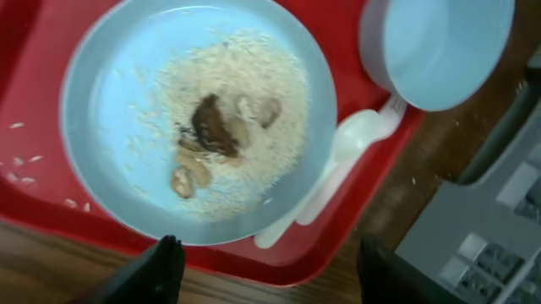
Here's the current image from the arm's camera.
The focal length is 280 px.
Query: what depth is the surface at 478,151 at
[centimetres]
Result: Roughly 31.8 centimetres.
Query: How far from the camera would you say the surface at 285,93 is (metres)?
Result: That's 0.211 metres.
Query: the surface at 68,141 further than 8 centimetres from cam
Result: yes
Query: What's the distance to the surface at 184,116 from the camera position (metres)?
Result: Estimated at 0.192 metres.
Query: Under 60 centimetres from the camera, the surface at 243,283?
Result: yes
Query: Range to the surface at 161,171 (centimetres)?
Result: I'd estimate 20.2 centimetres.
